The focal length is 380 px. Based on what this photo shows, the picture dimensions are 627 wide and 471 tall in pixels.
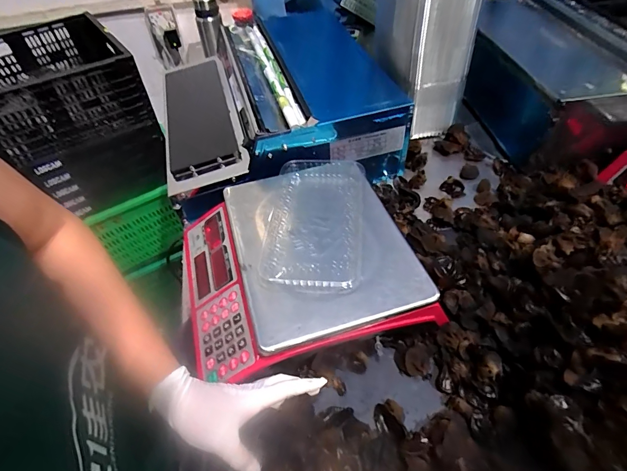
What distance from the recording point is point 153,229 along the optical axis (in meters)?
1.281

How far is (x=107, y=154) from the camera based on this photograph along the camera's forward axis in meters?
1.080

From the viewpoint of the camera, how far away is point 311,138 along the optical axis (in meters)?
0.647

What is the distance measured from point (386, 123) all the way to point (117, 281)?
0.491m

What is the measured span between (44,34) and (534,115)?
136.3cm

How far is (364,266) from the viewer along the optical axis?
477 mm

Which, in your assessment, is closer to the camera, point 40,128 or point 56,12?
point 40,128

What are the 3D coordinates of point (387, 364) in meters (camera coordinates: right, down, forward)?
(0.098, 0.170, 0.503)

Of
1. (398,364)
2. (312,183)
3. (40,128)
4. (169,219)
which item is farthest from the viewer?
(169,219)

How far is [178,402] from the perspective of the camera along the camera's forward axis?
38.2 centimetres

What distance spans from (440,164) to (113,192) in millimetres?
922

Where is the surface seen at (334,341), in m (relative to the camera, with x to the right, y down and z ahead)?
(0.025, 0.124, 0.443)

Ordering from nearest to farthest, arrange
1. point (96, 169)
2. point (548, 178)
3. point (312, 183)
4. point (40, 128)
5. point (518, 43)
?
point (312, 183), point (548, 178), point (518, 43), point (40, 128), point (96, 169)

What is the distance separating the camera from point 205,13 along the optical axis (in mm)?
1080

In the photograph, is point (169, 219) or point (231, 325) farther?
point (169, 219)

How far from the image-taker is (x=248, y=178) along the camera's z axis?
63.8 centimetres

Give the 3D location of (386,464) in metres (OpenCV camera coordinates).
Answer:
(0.078, 0.244, 0.405)

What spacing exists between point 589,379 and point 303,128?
1.626 ft

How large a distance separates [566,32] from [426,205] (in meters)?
0.471

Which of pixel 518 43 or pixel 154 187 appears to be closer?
pixel 518 43

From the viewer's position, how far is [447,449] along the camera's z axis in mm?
409

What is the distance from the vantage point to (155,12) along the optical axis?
1210 millimetres

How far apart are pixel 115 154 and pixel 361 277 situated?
3.061 feet
